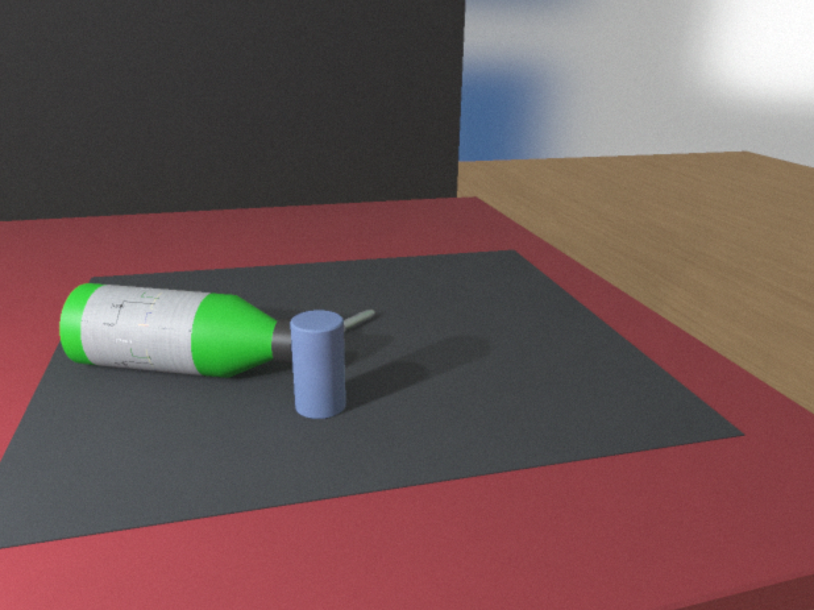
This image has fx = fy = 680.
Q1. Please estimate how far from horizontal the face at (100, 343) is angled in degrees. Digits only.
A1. 89

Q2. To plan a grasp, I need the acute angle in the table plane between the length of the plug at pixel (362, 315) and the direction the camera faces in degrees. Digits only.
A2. 37

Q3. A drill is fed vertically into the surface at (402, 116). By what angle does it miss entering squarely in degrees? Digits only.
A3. 90

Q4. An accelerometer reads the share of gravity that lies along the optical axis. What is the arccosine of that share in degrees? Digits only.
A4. 67

